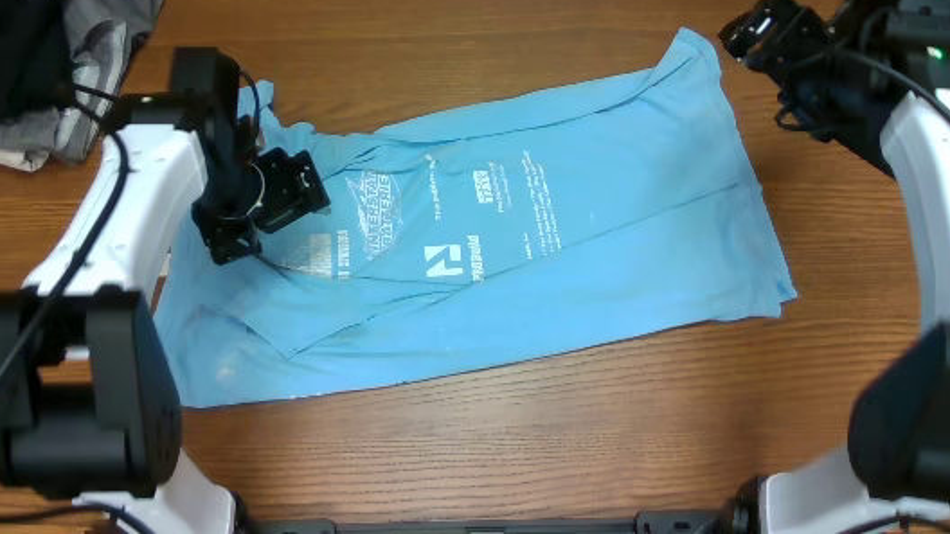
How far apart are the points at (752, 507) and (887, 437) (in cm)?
26.4
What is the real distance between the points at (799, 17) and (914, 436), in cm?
39.5
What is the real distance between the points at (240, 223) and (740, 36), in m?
0.49
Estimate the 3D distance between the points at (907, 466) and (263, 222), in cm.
55.0
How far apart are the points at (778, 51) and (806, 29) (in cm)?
3.2
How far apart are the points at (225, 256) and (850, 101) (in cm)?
57.2
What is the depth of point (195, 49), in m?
0.70
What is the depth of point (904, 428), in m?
0.45
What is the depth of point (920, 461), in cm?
45.4
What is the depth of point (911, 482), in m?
0.46
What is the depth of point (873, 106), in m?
0.58
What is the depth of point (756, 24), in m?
0.72
